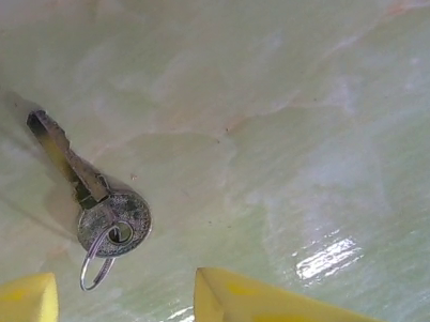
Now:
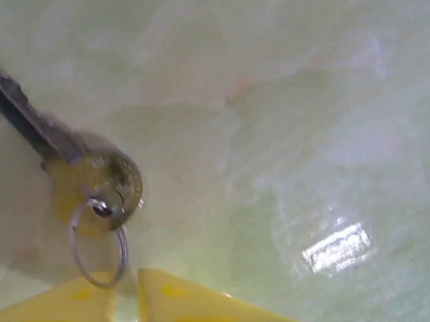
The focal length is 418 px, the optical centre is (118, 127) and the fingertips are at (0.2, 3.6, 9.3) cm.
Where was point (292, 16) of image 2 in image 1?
[279, 65]
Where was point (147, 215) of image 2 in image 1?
[159, 224]
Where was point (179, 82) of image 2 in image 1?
[188, 116]
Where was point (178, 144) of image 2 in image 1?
[186, 166]
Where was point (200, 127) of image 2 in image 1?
[204, 152]
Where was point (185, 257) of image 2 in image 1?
[190, 258]
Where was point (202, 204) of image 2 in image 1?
[205, 215]
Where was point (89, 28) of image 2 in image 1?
[117, 71]
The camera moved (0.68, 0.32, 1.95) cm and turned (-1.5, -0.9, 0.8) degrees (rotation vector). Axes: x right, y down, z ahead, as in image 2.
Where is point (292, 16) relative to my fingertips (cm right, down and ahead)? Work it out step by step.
Same point in image 1: (279, 65)
Lens distortion: small
Without the rotation = (279, 65) rotated by (1.5, 0.9, -0.8) degrees = (286, 51)
Disparity in y = 51 - 16 = 35 px
Pixels from centre = 51 - 127 = -76 px
Depth = (focal length × move down - pixels from centre × move ahead) / disparity = (418 × 0.32 - (-76) × 1.95) / 35 = (133.76 - (-148.2)) / 35 = 281.96 / 35 = 8.1 cm
Right of the camera = (x - centre x) × depth / focal length = (292 - 118) × 8.1 / 418 = 3.4 cm
Down from the camera = (y - centre y) × depth / focal length = (16 - 127) × 8.1 / 418 = -2.2 cm
From the fingertips = (right, down, depth) - fingertips = (3.4, -2.2, 8.1) - (0.2, 3.6, 9.3) = (3.2, -5.8, -1.2) cm
Between the fingers? no
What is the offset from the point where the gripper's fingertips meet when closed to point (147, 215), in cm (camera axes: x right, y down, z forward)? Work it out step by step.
Same point in image 1: (159, 224)
Lens distortion: small
Without the rotation = (159, 224) rotated by (1.5, 0.9, -0.8) degrees = (167, 212)
Disparity in x = 167 - 147 = 20 px
Pixels from centre = 167 - 118 = 49 px
Depth = (focal length × move right - pixels from centre × move ahead) / disparity = (418 × 0.68 - 49 × 1.95) / 20 = (284.24 - 95.55) / 20 = 188.69 / 20 = 9.4 cm
Right of the camera = (x - centre x) × depth / focal length = (147 - 118) × 9.4 / 418 = 0.7 cm
Down from the camera = (y - centre y) × depth / focal length = (215 - 127) × 9.4 / 418 = 2.0 cm
From the fingertips = (right, down, depth) - fingertips = (0.7, 2.0, 9.4) - (0.2, 3.6, 9.3) = (0.5, -1.6, 0.1) cm
Between the fingers? maybe
